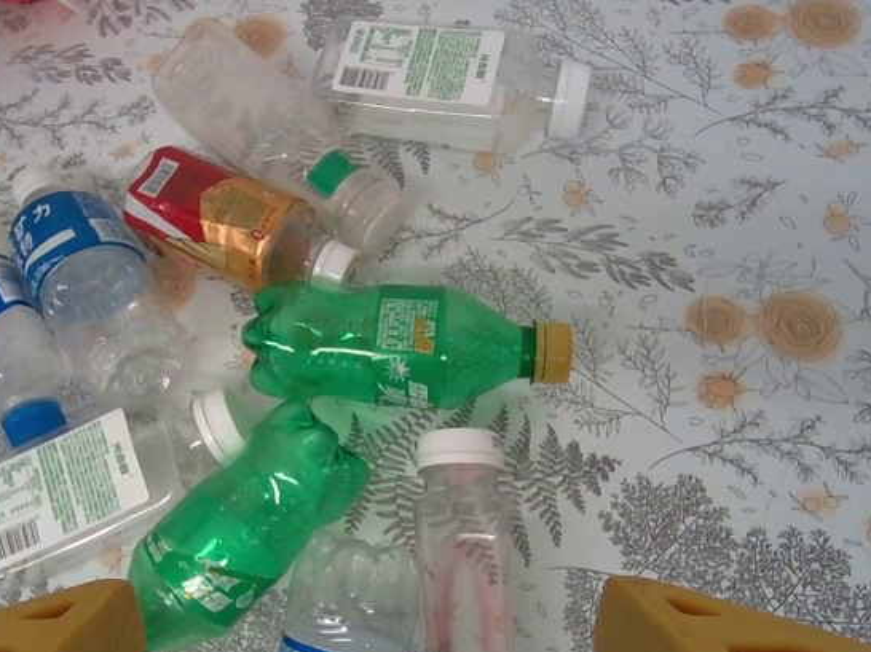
In image terms, which way, left or right, should the gripper shift to go from the white cap located at x=575, y=72 over to the green bottle located at x=390, y=343?
left

From the camera's view, to catch the white cap located at x=575, y=72 before it topples sideways into the green bottle located at x=390, y=343, put the support on its right or left side?
left

